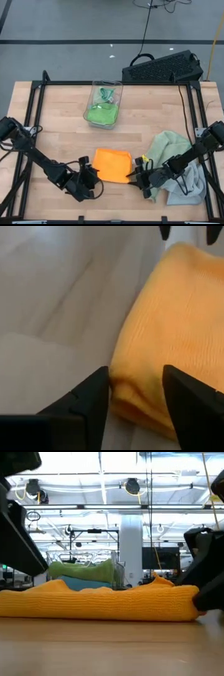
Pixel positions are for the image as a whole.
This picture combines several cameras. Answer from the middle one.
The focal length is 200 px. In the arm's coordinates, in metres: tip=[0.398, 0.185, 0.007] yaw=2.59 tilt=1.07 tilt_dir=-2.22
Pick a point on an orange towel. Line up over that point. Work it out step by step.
Orange towel: pixel (220, 332)
Where the gripper would land: (135, 373)
Error right in the picture: about 0.073 m
Error up in the picture: about 0.048 m
Picture right, in the arm's axes = (cos(yaw), sin(yaw)) = (cos(2.59), sin(2.59)) = (-0.852, 0.524)
Picture up, in the arm's axes = (-sin(yaw), cos(yaw)) = (-0.524, -0.852)
Move = error right * picture right + error up * picture up = 0.073 * (-0.852, 0.524) + 0.048 * (-0.524, -0.852) = (-0.087, -0.003) m
Goal = tip + move = (0.398, 0.185) + (-0.087, -0.003) = (0.311, 0.182) m
Distance to move = sqrt((-0.087)^2 + (-0.003)^2) = 0.087 m
Lined up already (within 0.02 m)? 0.087 >= 0.02, so no
